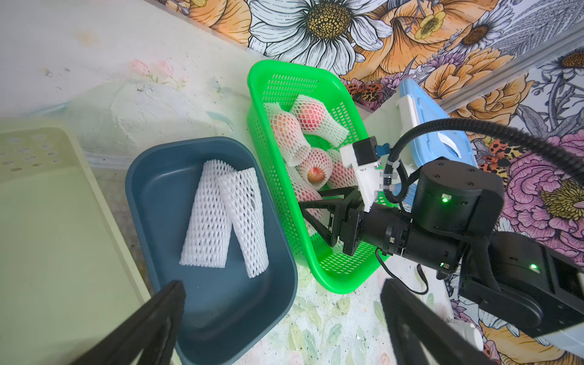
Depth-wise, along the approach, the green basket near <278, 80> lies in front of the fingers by 36.5 cm.
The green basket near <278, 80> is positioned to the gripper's left.
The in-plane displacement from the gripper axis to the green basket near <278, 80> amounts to 1.3 cm to the left and 6.5 cm up.
